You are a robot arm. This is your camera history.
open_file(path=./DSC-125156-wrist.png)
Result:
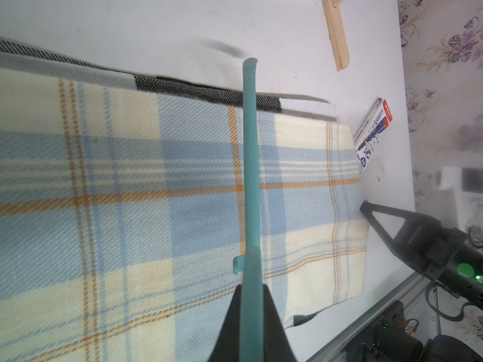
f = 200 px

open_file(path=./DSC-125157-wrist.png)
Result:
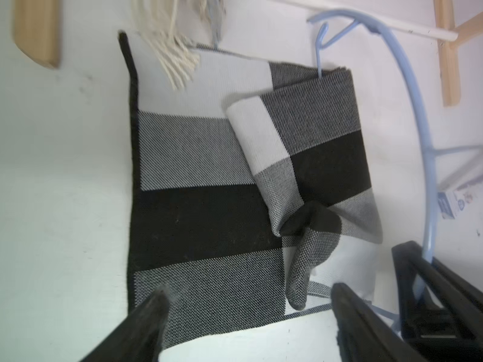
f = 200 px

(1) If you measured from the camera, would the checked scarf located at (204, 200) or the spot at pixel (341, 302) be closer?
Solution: Should be the spot at pixel (341, 302).
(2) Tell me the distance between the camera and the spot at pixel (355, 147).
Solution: It's about 25.6 centimetres away.
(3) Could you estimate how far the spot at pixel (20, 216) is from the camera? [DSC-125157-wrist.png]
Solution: The spot at pixel (20, 216) sits about 19.3 centimetres away.
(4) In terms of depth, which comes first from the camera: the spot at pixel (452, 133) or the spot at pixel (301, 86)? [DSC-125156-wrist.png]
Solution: The spot at pixel (301, 86) is closer to the camera.
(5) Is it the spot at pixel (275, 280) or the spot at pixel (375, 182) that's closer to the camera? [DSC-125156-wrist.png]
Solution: The spot at pixel (275, 280) sits closer.
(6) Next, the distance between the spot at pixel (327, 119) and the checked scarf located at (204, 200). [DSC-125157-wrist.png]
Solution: ~18.0 centimetres
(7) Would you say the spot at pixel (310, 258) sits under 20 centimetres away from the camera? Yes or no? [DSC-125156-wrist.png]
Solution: no
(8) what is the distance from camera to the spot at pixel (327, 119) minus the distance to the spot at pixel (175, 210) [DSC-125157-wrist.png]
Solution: That's about 3.9 centimetres.
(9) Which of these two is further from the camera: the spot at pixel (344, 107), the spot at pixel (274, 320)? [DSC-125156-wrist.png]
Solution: That's the spot at pixel (344, 107).
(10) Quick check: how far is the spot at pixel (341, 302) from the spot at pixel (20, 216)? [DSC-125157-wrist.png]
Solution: Roughly 26.4 centimetres.
